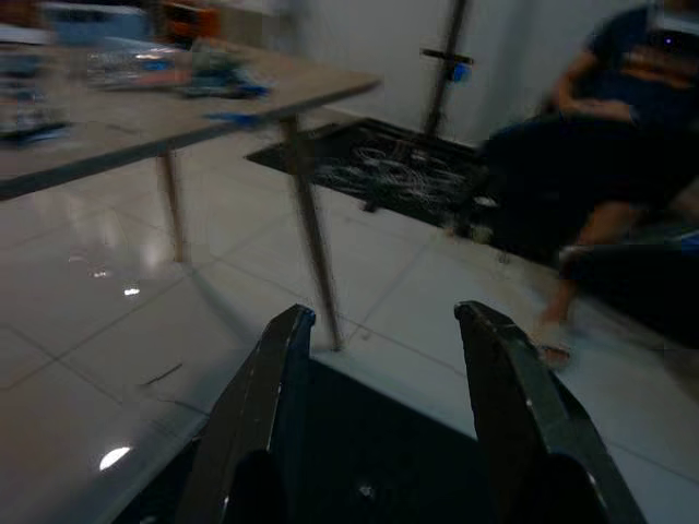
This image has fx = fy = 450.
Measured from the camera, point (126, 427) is 94.3cm away.
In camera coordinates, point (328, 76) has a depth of 85.7cm.
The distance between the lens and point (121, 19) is 87.9cm.
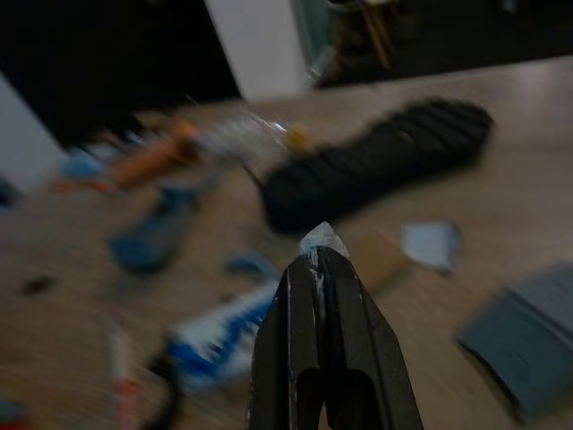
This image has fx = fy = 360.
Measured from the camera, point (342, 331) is 7.2cm away.
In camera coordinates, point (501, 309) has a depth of 17.4cm.
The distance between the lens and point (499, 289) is 19.5cm.
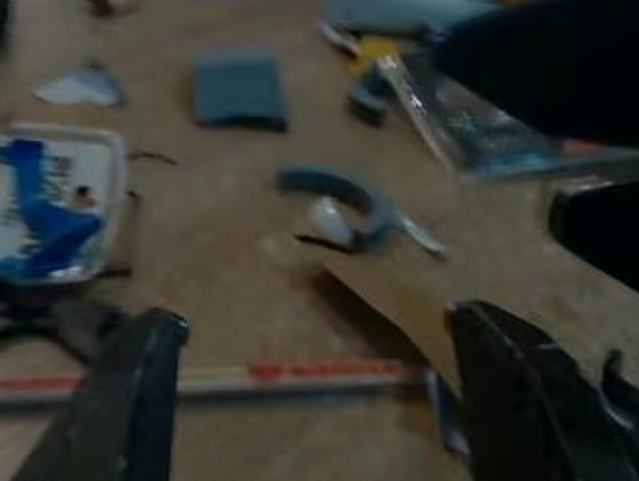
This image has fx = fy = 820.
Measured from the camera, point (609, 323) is 34.6cm away.
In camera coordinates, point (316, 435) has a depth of 27.2cm.
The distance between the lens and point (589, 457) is 7.7cm.
